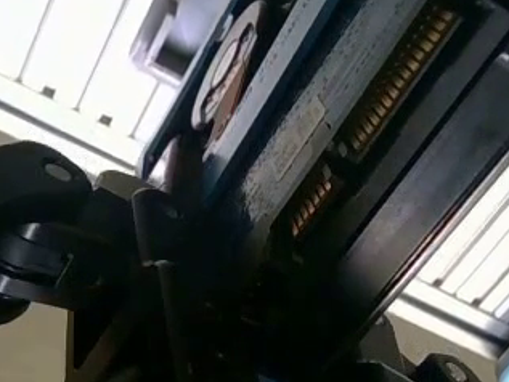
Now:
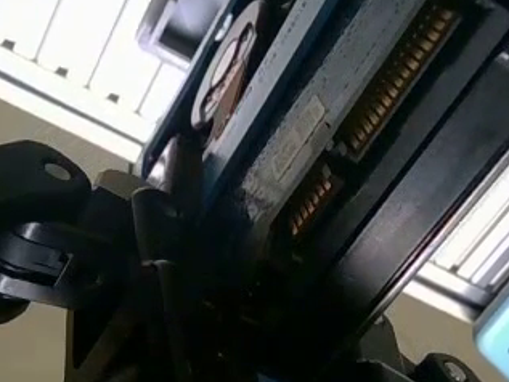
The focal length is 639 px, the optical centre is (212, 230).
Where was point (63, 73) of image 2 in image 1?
[50, 93]
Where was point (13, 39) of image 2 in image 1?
out of view
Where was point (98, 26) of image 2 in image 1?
[88, 43]
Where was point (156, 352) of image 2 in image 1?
on the gripper
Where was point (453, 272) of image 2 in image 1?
[475, 305]
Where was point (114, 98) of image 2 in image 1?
[106, 121]
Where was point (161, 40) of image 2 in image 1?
[157, 61]
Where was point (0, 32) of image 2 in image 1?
out of view
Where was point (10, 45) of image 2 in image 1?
out of view
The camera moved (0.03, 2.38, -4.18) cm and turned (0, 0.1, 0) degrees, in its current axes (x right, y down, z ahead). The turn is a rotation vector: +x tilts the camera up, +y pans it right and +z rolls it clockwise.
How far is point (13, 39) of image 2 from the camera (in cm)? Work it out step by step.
Same point in image 1: out of view, so can't triangulate
Depth by eye ≈ 44.0 cm
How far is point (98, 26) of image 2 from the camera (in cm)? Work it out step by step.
Same point in image 1: (88, 43)
Lens distortion: small
Without the rotation = (88, 43) rotated by (0, -0.1, 0) degrees = (87, 43)
Shift in y = 43 − 26 = 17 px
Pixels from centre = 43 − 230 = -187 px
Depth = (focal length × move down − pixels from centre × move ahead) / shift = (639 × 2.38 − (-187) × (-4.18)) / 17 = (1520.82 − 781.66) / 17 = 739.16 / 17 = 43.5 cm
